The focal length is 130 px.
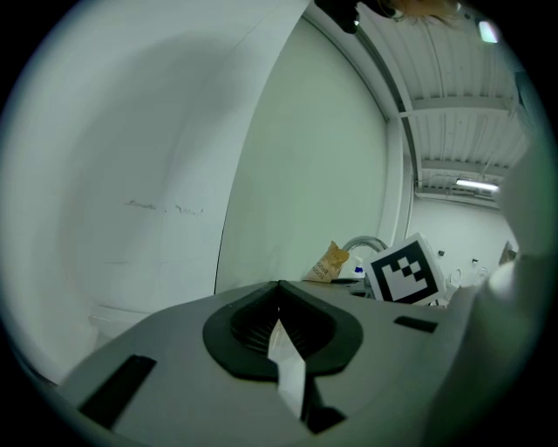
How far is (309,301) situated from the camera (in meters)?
0.07

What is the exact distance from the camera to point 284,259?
0.47 meters

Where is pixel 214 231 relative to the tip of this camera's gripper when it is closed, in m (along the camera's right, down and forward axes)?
(-0.110, -0.038, 0.088)

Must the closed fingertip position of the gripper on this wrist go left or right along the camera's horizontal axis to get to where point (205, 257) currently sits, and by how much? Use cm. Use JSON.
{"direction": "left", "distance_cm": 12.7}

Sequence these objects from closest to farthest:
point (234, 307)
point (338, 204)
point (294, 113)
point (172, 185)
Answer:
point (234, 307), point (172, 185), point (294, 113), point (338, 204)

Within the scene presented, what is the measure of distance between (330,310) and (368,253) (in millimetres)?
1273

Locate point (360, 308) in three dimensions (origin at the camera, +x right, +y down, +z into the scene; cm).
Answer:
(5.0, 5.3, 6.4)

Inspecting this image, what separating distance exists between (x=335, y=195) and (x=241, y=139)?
1.696ft

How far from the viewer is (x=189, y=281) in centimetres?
18.4

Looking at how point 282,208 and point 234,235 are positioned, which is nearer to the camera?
point 234,235

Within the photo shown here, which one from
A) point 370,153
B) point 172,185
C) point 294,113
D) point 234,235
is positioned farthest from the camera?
point 370,153

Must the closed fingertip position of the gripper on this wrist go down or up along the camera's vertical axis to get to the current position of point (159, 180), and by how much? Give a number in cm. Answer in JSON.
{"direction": "up", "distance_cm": 11.1}

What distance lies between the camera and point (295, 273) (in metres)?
0.52

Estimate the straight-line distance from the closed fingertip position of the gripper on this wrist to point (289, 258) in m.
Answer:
0.39

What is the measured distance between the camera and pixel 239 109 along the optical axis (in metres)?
0.18

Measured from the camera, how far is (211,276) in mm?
204

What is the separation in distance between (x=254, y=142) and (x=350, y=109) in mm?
751

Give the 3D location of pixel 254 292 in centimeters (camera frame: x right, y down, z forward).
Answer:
(-1.8, 5.1, 8.8)

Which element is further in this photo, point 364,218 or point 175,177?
point 364,218

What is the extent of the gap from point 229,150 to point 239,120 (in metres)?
0.06

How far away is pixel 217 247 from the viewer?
20.4cm

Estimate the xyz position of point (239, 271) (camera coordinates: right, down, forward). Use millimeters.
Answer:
(-119, 150, 378)

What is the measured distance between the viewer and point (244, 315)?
67 millimetres

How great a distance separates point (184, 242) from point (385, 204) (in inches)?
61.39

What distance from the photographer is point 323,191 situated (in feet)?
1.77

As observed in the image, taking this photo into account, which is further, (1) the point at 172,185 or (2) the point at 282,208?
(2) the point at 282,208

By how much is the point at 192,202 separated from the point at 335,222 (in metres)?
0.61
